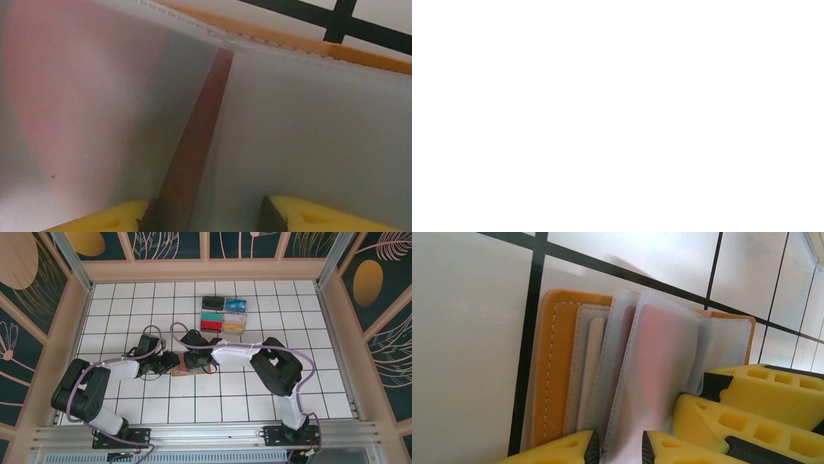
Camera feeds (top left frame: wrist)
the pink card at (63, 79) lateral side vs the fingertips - Left.
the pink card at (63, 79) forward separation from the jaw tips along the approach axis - 13 millimetres.
